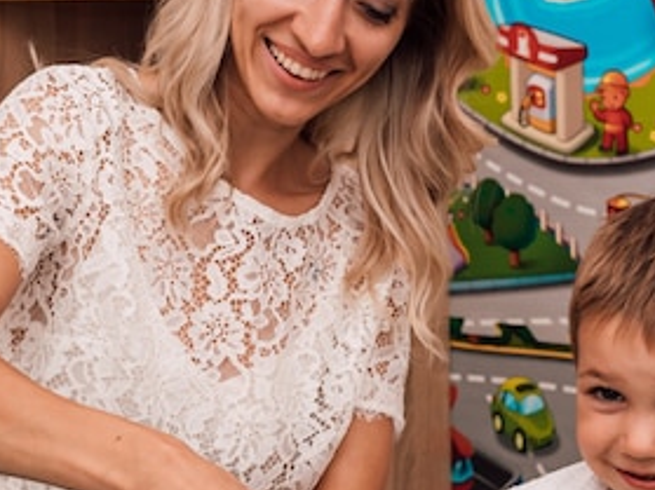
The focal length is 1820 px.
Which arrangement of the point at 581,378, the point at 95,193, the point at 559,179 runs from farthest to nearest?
the point at 559,179 → the point at 95,193 → the point at 581,378

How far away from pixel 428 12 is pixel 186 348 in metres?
0.46

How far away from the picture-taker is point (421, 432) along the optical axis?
2640mm

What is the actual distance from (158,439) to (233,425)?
0.45 metres

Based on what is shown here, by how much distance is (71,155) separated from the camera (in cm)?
176

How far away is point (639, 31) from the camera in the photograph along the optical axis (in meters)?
2.55

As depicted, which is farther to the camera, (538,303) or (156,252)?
(538,303)

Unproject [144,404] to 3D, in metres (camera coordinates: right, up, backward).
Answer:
(-0.18, -0.16, -1.81)

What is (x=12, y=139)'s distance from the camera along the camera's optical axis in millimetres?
1717

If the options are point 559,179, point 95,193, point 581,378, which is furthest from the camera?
point 559,179

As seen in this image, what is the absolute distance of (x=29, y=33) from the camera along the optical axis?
2.93 meters

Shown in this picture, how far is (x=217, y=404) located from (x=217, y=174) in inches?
9.2

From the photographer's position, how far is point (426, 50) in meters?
1.99

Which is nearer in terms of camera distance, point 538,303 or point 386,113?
point 386,113

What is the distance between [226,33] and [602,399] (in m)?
0.60

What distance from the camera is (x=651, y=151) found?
2.57m

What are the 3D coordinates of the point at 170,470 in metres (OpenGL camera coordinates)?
(-0.12, -0.17, -1.34)

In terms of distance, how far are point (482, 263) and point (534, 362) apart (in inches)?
6.7

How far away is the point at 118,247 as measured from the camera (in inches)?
70.9

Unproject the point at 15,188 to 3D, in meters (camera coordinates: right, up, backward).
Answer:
(-0.29, 0.05, -1.69)

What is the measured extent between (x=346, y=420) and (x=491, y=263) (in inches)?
35.2

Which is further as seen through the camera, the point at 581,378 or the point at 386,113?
the point at 386,113

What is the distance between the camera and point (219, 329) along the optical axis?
72.8 inches
